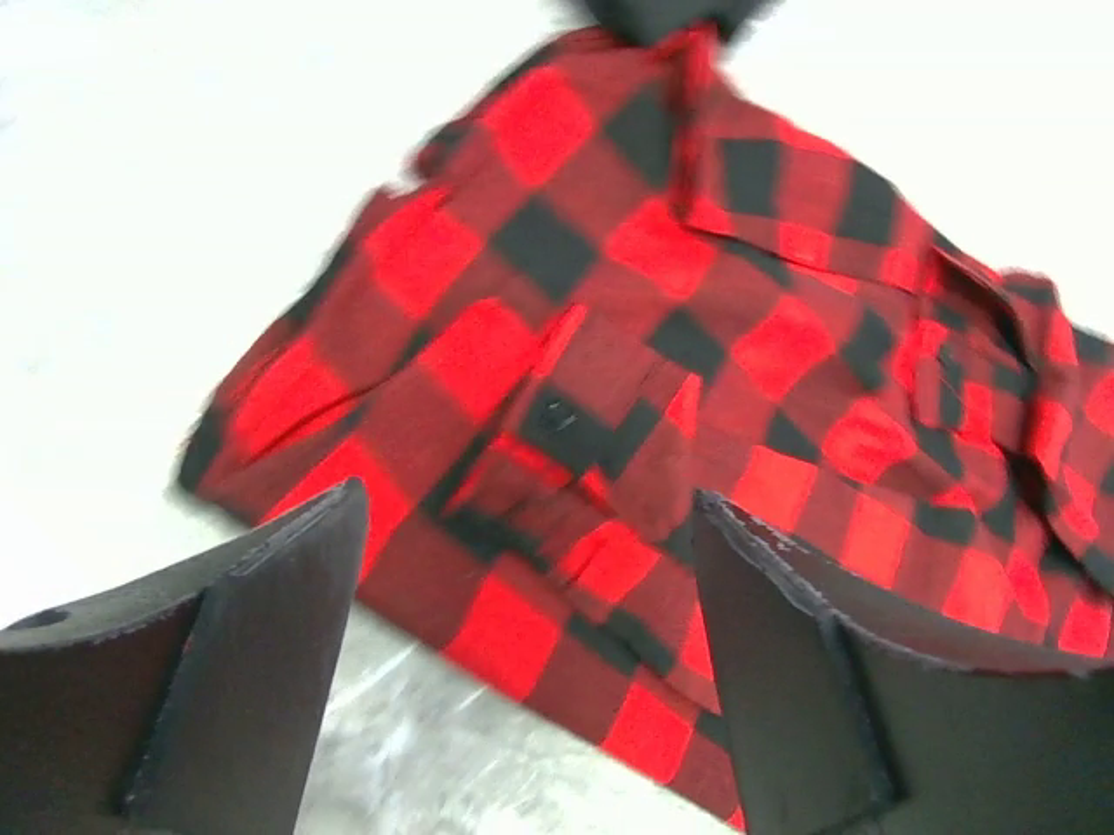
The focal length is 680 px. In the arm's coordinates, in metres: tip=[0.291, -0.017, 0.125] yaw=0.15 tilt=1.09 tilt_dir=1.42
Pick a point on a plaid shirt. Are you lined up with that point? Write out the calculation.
Plaid shirt: at (639, 294)
Where the gripper would land if lowered vertically: (390, 502)
Error right in the picture: about 0.101 m
Error up in the picture: about 0.090 m
Picture right, in the arm's axes = (cos(yaw), sin(yaw)) = (cos(0.15), sin(0.15)) = (0.989, 0.149)
Picture up, in the arm's axes = (-sin(yaw), cos(yaw)) = (-0.149, 0.989)
Move = error right * picture right + error up * picture up = 0.101 * (0.989, 0.149) + 0.090 * (-0.149, 0.989) = (0.086, 0.104) m
Goal = tip + move = (0.291, -0.017) + (0.086, 0.104) = (0.377, 0.087) m
Length of the move = sqrt(0.086^2 + 0.104^2) = 0.135 m
Lined up (within 0.02 m)? 0.135 >= 0.02, so no
